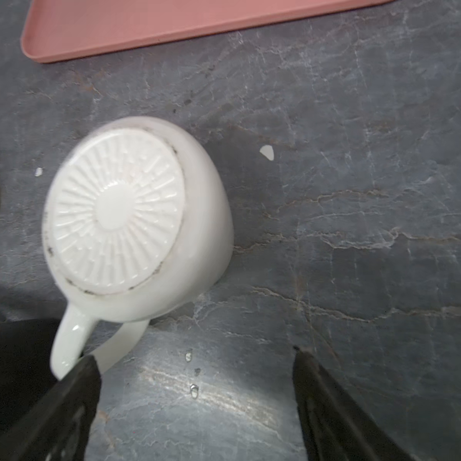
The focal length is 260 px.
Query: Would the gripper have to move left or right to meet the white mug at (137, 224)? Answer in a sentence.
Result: The white mug at (137, 224) is positioned to the gripper's left.
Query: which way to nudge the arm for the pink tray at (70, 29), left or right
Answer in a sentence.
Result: To bring the tool in line with the pink tray, nudge it left.
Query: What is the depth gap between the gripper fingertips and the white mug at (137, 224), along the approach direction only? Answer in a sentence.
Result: To be level with the white mug at (137, 224), the gripper must still advance 35 mm.
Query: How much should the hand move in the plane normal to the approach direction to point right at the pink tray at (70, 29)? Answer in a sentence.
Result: To line the gripper up with the pink tray at (70, 29) in its own frame, it should move 132 mm left and 135 mm up.
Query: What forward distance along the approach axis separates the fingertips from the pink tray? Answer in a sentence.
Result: The approach-axis offset between the TCP and the pink tray is 282 mm.
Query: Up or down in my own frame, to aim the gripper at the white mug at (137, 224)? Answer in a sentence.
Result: For pointing at the white mug at (137, 224), the required vertical shift in gripper coordinates is up.
